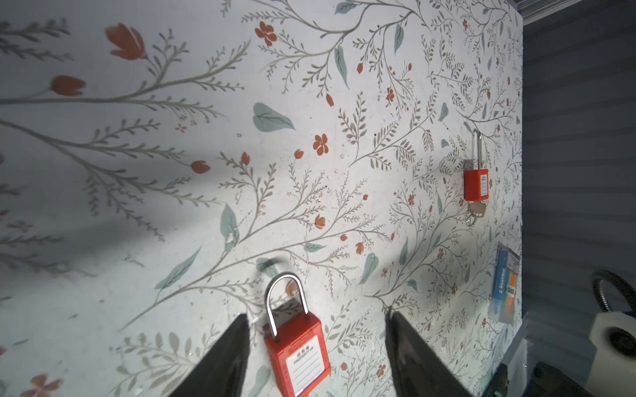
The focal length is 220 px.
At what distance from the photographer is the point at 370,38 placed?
0.215 meters

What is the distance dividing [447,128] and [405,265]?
18.9cm

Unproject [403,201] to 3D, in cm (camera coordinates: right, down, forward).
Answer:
(9.9, 0.3, 25.8)

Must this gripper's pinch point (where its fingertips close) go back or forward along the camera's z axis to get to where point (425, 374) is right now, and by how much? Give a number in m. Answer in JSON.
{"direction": "back", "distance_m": 0.032}

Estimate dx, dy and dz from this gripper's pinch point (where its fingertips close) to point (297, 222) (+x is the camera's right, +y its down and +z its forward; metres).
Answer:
(-0.015, -0.033, 0.081)

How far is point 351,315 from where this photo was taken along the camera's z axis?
21.5cm

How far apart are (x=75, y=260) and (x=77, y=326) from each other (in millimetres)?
29

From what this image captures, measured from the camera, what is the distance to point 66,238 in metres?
0.102

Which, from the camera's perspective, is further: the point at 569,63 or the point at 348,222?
the point at 569,63

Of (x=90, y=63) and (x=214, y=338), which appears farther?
(x=214, y=338)

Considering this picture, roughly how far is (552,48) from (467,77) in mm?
383

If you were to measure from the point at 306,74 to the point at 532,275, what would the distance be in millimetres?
780

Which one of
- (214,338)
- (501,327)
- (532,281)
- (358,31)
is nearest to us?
(214,338)

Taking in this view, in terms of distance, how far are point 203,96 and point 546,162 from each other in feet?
2.473

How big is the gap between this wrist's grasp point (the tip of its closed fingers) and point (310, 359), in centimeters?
9.1

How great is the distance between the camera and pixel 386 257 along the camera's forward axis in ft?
0.795

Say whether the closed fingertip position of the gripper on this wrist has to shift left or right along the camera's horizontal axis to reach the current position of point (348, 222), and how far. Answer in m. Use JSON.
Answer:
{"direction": "right", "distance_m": 0.029}

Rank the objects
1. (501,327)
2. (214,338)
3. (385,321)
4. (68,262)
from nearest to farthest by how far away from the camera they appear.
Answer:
(68,262) < (214,338) < (385,321) < (501,327)

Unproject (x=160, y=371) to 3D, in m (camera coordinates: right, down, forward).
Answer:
(-0.089, 0.091, 0.126)

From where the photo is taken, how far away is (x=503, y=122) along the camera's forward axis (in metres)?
0.451

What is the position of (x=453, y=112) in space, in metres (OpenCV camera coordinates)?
(0.196, -0.116, 0.322)

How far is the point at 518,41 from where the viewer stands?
483mm

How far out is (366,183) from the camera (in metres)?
0.220

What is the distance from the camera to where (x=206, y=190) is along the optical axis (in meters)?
0.136

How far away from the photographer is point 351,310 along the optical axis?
0.215 meters

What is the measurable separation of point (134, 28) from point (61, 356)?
0.497 feet

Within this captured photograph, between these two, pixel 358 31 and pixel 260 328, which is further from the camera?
pixel 358 31
